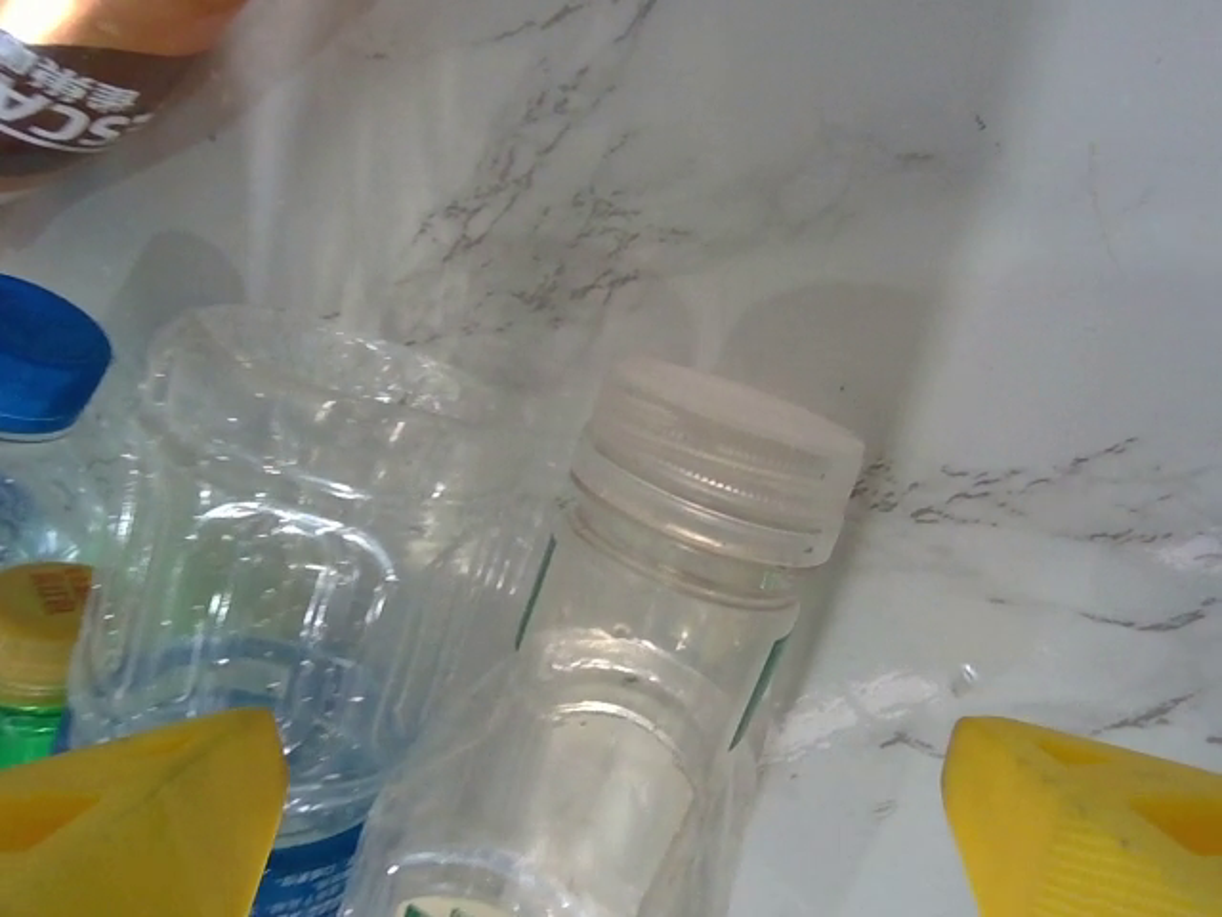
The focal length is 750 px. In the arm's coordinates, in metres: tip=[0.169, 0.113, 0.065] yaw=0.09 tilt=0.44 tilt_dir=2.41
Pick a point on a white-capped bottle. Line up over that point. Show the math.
White-capped bottle: at (709, 554)
Where the gripper would land: (699, 630)
Gap right in the image ≈ 0.001 m
Gap up in the image ≈ 0.014 m
Image right, in the arm's axes = (cos(yaw), sin(yaw)) = (cos(0.09), sin(0.09)) = (0.996, 0.090)
Image up, in the arm's axes = (-sin(yaw), cos(yaw)) = (-0.090, 0.996)
Move = gap right × image right + gap up × image up = 0.001 × (0.996, 0.090) + 0.014 × (-0.090, 0.996) = (0.000, 0.014) m
Target = tip + move = (0.169, 0.113) + (0.000, 0.014) = (0.169, 0.127) m
Length of the move = √(0.000² + 0.014²) = 0.014 m
Lined up already (within 0.02 m)? 0.014 < 0.02, so yes
